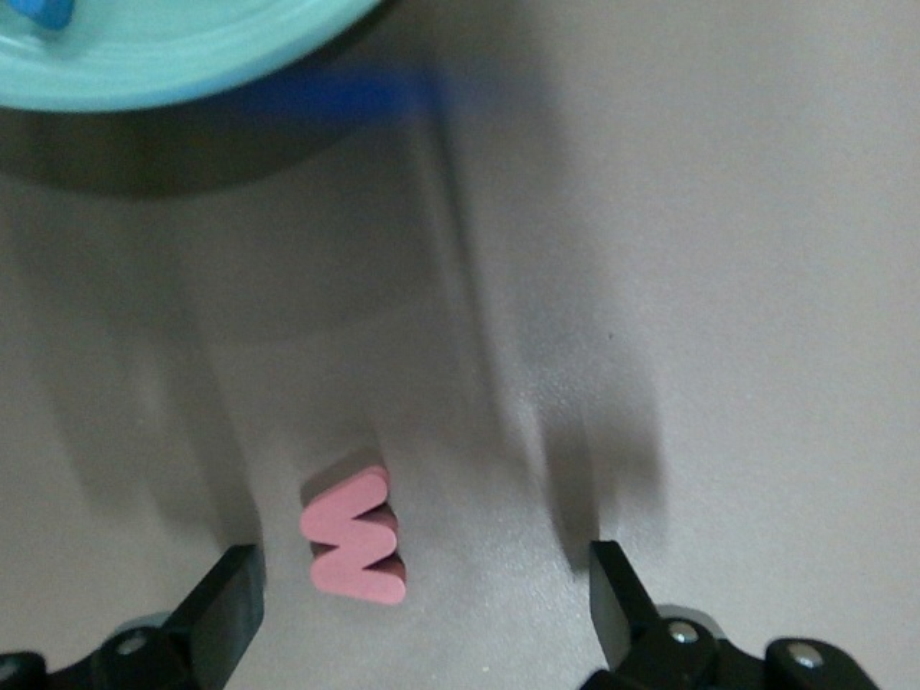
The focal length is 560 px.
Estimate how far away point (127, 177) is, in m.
0.140
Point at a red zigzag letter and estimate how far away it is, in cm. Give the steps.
Position in the image: (339, 521)
Opposite edges: (341, 483), (360, 598)
Span in pixels = √((360 − 341)² + (598 − 483)²) = 117 px
Actual span ≈ 3.2 cm
Depth = focal length × actual span / span in pixels = 560 × 3.2 / 117 = 15.3 cm
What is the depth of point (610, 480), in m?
0.151
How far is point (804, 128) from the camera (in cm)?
14.1
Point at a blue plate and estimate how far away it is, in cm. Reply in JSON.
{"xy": [125, 53], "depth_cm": 13.2}
